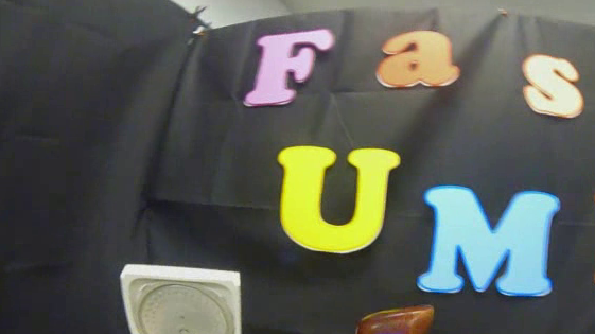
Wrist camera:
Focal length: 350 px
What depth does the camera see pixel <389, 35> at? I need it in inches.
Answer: 38.6 inches.
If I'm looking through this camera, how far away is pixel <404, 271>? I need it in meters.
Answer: 0.772 meters.
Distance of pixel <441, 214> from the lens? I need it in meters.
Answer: 0.790 meters.
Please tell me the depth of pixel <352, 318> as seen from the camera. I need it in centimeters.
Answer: 78.7 centimeters.
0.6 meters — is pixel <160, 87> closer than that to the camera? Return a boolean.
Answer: False
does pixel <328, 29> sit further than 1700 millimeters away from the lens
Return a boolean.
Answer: False
